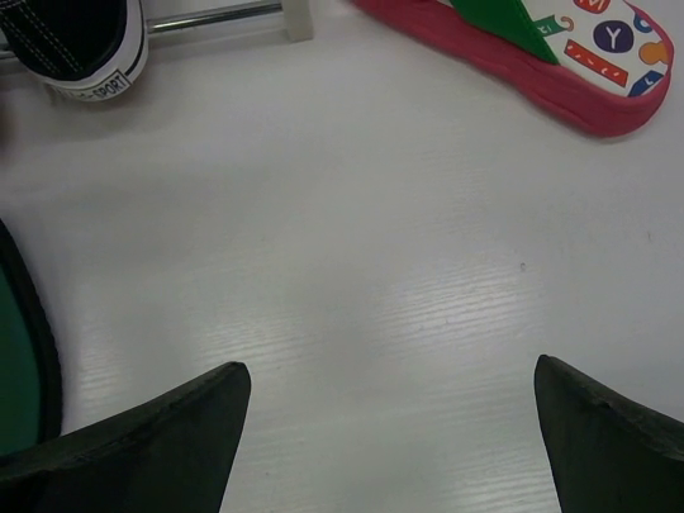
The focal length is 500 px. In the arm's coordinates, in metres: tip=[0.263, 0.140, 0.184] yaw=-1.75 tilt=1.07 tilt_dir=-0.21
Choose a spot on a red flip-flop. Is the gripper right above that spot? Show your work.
Red flip-flop: pixel (589, 60)
Spot straight below the gripper: (385, 391)
Gap right in the picture ≈ 0.126 m
Gap up in the picture ≈ 0.200 m
Picture right, in the arm's axes = (cos(yaw), sin(yaw)) = (cos(-1.75), sin(-1.75)) = (-0.178, -0.984)
Picture up, in the arm's axes = (-sin(yaw), cos(yaw)) = (0.984, -0.178)
Move = gap right * picture right + gap up * picture up = 0.126 * (-0.178, -0.984) + 0.200 * (0.984, -0.178) = (0.174, -0.160) m
Target = tip + move = (0.263, 0.140) + (0.174, -0.160) = (0.437, -0.020) m
Distance to move = sqrt(0.174^2 + (-0.160)^2) = 0.236 m
Lined up (within 0.02 m)? 0.236 >= 0.02, so no
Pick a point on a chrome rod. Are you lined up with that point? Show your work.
Chrome rod: pixel (156, 24)
Spot straight below the gripper: (385, 391)
Gap right in the picture ≈ -0.144 m
Gap up in the picture ≈ 0.227 m
Picture right, in the arm's axes = (cos(yaw), sin(yaw)) = (cos(-1.75), sin(-1.75)) = (-0.178, -0.984)
Picture up, in the arm's axes = (-sin(yaw), cos(yaw)) = (0.984, -0.178)
Move = gap right * picture right + gap up * picture up = -0.144 * (-0.178, -0.984) + 0.227 * (0.984, -0.178) = (0.249, 0.101) m
Target = tip + move = (0.263, 0.140) + (0.249, 0.101) = (0.512, 0.241) m
Distance to move = sqrt(0.249^2 + 0.101^2) = 0.269 m
Lined up (within 0.02 m)? 0.269 >= 0.02, so no
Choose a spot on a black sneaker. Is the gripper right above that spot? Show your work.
Black sneaker: pixel (82, 47)
Spot straight below the gripper: (385, 391)
Gap right in the picture ≈ -0.155 m
Gap up in the picture ≈ 0.171 m
Picture right, in the arm's axes = (cos(yaw), sin(yaw)) = (cos(-1.75), sin(-1.75)) = (-0.178, -0.984)
Picture up, in the arm's axes = (-sin(yaw), cos(yaw)) = (0.984, -0.178)
Move = gap right * picture right + gap up * picture up = -0.155 * (-0.178, -0.984) + 0.171 * (0.984, -0.178) = (0.196, 0.122) m
Target = tip + move = (0.263, 0.140) + (0.196, 0.122) = (0.459, 0.262) m
Distance to move = sqrt(0.196^2 + 0.122^2) = 0.231 m
Lined up (within 0.02 m)? 0.231 >= 0.02, so no
